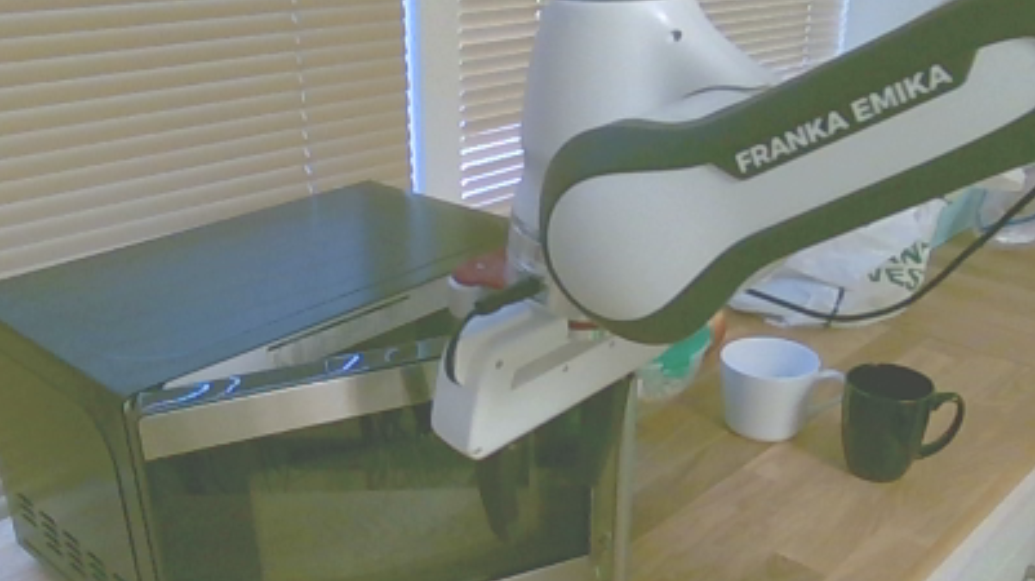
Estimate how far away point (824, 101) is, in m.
0.376
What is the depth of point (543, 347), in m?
0.584
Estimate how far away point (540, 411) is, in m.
0.612
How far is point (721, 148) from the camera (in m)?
0.401
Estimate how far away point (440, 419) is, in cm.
58.9
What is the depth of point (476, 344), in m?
0.561
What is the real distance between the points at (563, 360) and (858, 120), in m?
0.274
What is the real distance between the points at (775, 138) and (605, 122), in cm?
14.6
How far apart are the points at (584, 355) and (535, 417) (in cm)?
4.8
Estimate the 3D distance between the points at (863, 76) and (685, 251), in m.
0.094
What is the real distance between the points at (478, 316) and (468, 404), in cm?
5.0
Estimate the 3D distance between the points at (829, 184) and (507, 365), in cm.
22.8
